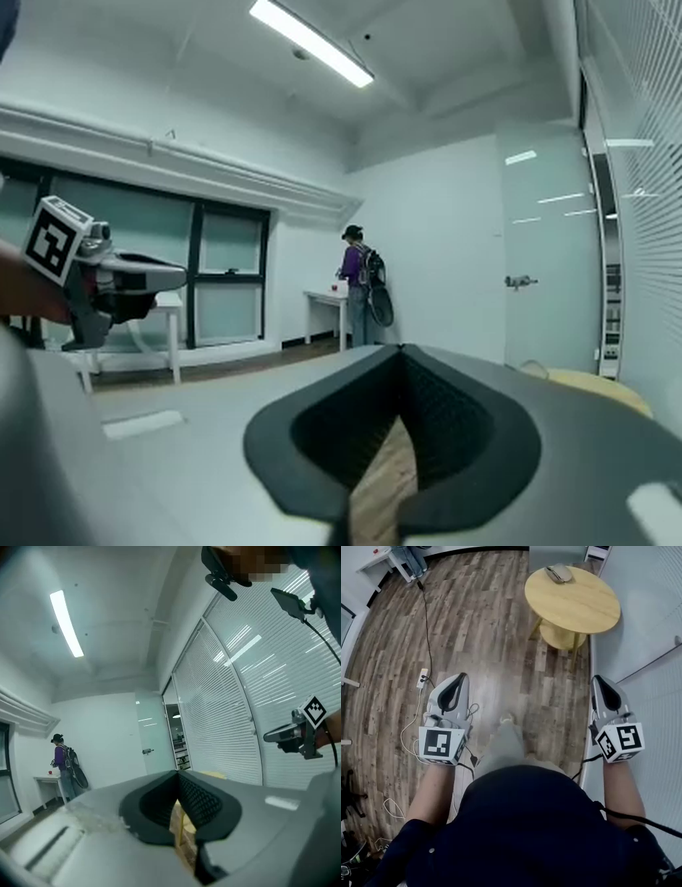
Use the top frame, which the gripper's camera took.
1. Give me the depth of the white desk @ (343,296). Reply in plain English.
Roughly 2.90m.
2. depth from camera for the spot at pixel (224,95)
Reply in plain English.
Maybe 2.47m.
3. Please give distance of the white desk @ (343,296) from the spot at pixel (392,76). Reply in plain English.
That's roughly 2.75m.
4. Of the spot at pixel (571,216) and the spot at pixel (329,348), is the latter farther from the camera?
Yep.
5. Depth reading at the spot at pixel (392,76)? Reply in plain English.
Its depth is about 2.33m.
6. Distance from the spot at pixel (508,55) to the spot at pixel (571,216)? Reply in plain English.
roughly 1.93m
